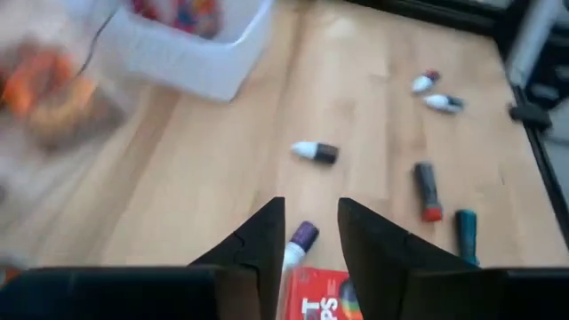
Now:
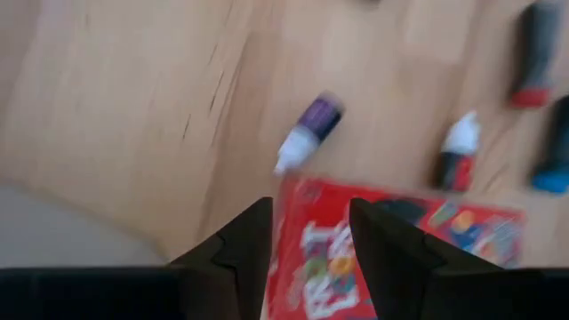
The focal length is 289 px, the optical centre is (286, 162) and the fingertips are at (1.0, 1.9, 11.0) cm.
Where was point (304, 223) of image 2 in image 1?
[301, 297]
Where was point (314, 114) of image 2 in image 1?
[302, 230]
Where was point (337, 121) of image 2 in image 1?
[317, 235]
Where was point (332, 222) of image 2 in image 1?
[319, 296]
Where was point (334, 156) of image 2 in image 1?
[316, 261]
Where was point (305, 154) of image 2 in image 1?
[297, 258]
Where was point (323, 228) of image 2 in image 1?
[314, 301]
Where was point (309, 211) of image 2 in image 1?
[304, 288]
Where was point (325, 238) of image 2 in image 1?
[317, 306]
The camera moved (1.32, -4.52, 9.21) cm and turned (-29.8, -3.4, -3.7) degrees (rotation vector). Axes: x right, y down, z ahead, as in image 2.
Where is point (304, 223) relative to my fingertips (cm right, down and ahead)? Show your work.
Match in image 1: (301, 297)
Lens distortion: small
Corrected for the turn = (301, 297) rotated by (29.8, 3.4, 3.7) degrees = (313, 139)
Disparity in y = 139 - 223 = -84 px
Pixels from centre = 139 - 162 = -23 px
Depth = (focal length * move down - pixels from centre * move ahead) / disparity = (289 * (-4.52) - (-23) * 9.21) / (-84) = (-1306.28 - (-211.83)) / (-84) = -1094.45 / (-84) = 13.0 cm
Right of the camera = (x - centre x) * depth / focal length = (304 - 286) * 13.0 / 289 = 0.8 cm
Down from the camera = (y - centre y) * depth / focal length = (223 - 162) * 13.0 / 289 = 2.7 cm
From the fingertips = (right, down, depth) - fingertips = (0.8, 2.7, 13.0) - (1.0, 1.9, 11.0) = (-0.2, 0.8, 2.0) cm
Between the fingers? no
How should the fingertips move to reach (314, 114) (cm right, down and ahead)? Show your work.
Match in image 1: (302, 230)
Lens distortion: small
Corrected for the turn = (302, 230) rotated by (29.8, 3.4, 3.7) degrees = (321, 78)
Disparity in y = 78 - 114 = -36 px
Pixels from centre = 78 - 162 = -84 px
Depth = (focal length * move down - pixels from centre * move ahead) / disparity = (289 * (-4.52) - (-84) * 9.21) / (-36) = (-1306.28 - (-773.64)) / (-36) = -532.64 / (-36) = 14.8 cm
Right of the camera = (x - centre x) * depth / focal length = (314 - 286) * 14.8 / 289 = 1.4 cm
Down from the camera = (y - centre y) * depth / focal length = (114 - 162) * 14.8 / 289 = -2.5 cm
From the fingertips = (right, down, depth) - fingertips = (1.4, -2.5, 14.8) - (1.0, 1.9, 11.0) = (0.4, -4.4, 3.8) cm
Between the fingers? no
